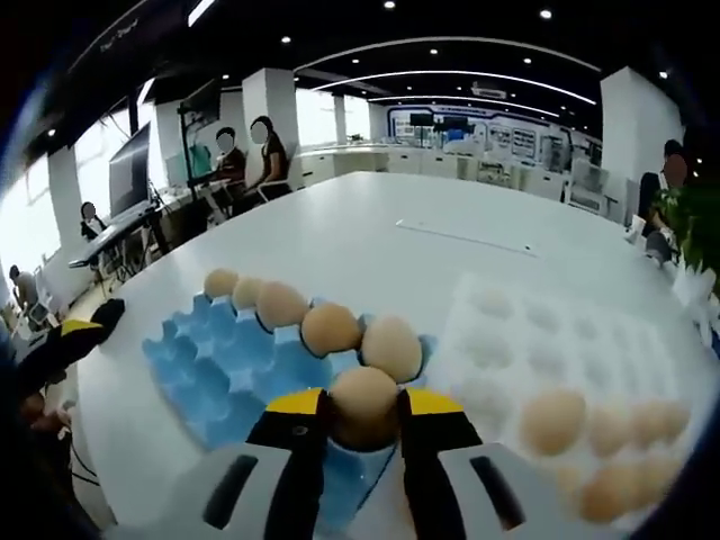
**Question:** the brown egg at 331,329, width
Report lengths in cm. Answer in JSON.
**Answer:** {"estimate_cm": 3.8}

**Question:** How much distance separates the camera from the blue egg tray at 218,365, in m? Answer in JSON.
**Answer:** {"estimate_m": 0.143}

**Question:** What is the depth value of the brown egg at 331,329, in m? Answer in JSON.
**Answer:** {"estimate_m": 0.156}

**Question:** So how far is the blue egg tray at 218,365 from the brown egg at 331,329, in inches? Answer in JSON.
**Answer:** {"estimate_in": 3.6}

